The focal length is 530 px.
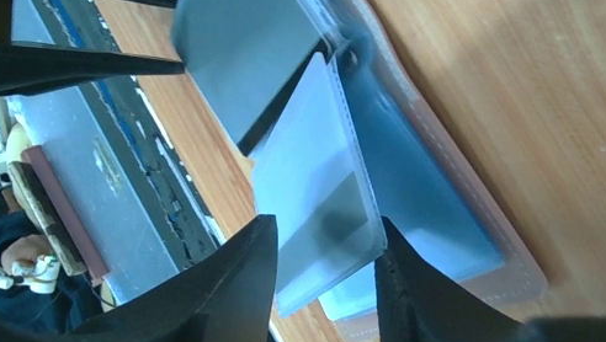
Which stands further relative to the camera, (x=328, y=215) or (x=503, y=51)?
(x=328, y=215)

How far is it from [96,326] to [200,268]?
0.029 metres

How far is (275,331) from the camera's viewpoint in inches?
12.10

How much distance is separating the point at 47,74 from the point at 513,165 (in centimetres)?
15.8

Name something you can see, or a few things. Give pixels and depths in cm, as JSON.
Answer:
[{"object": "holder", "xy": [429, 199], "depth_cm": 14.8}, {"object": "white card", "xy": [312, 175], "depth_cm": 15.5}]

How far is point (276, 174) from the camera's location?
0.183 m

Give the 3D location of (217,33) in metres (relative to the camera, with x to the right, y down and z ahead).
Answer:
(-0.030, -0.048, 0.187)

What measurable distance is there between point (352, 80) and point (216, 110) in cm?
8.3

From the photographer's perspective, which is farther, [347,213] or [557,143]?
[347,213]

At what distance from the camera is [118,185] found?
463mm

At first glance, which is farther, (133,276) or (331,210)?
(133,276)

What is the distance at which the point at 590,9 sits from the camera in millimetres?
93

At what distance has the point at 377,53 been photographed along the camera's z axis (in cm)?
14.2

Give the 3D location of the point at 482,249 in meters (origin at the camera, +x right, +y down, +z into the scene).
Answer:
(0.048, 0.021, 0.140)

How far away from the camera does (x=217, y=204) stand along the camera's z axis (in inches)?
11.62

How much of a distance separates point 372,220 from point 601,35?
6.2cm

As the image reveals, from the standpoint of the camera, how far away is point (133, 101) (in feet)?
1.128

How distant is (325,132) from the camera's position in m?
0.145
